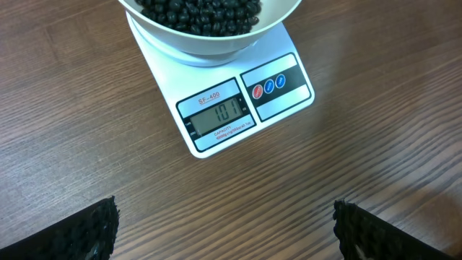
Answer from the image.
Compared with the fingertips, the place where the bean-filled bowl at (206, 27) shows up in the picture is higher.
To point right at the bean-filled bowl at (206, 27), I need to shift 2.2 cm to the left and 6.3 cm up.
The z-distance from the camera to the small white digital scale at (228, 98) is 24.2 cm.
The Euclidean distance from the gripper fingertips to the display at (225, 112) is 15.5 cm.
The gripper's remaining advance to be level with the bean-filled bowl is 15.4 cm.
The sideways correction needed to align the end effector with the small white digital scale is 0.3 cm to the left.
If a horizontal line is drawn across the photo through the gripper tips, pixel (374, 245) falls below it.
